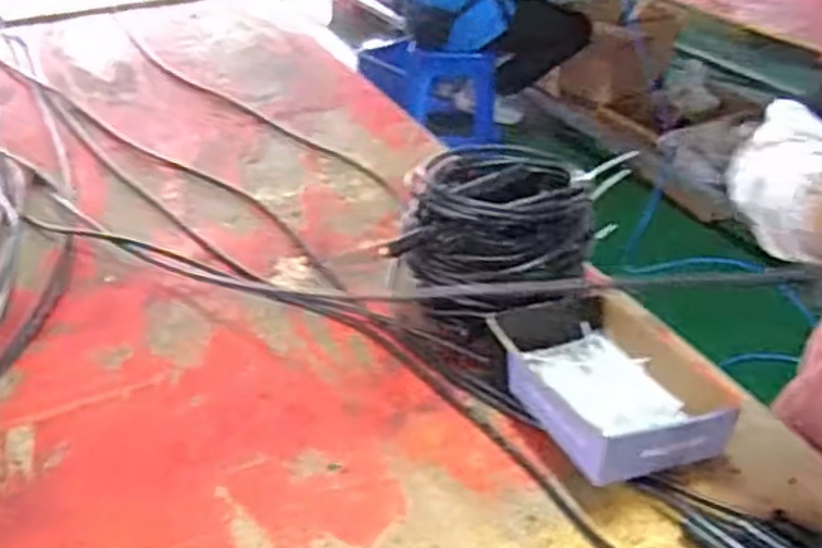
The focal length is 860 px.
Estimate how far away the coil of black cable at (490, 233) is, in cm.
112.4
